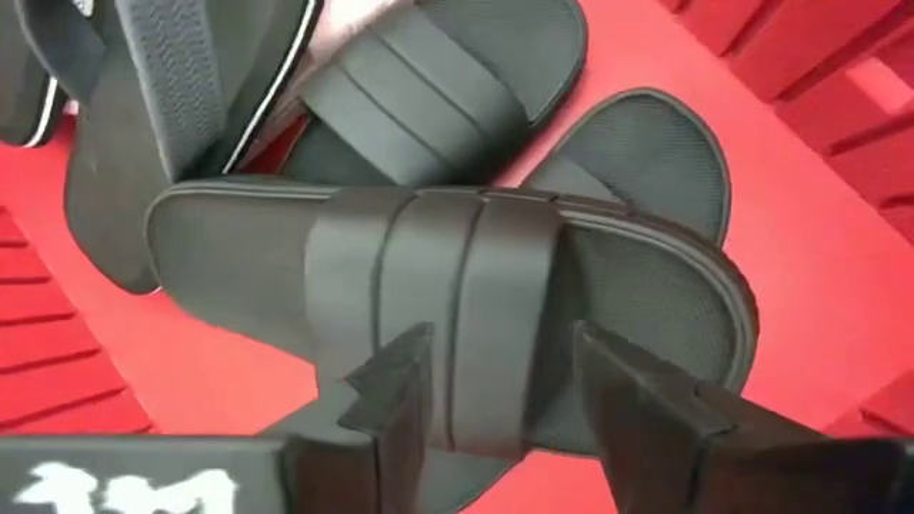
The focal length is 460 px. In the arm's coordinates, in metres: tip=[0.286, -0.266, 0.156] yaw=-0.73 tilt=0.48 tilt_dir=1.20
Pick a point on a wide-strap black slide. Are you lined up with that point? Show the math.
Wide-strap black slide: pixel (444, 271)
Spot straight below the gripper: (509, 333)
Offset right in the image: about -0.018 m
Offset up in the image: about 0.017 m
Image right, in the arm's axes = (cos(yaw), sin(yaw)) = (cos(-0.73), sin(-0.73)) = (0.745, -0.667)
Image up, in the arm's axes = (-sin(yaw), cos(yaw)) = (0.667, 0.745)
Move = offset right * image right + offset up * image up = -0.018 * (0.745, -0.667) + 0.017 * (0.667, 0.745) = (-0.002, 0.025) m
New position = tip + move = (0.286, -0.266) + (-0.002, 0.025) = (0.284, -0.241) m
Distance to move = sqrt((-0.002)^2 + 0.025^2) = 0.025 m
Lined up (within 0.02 m)? 0.025 >= 0.02, so no
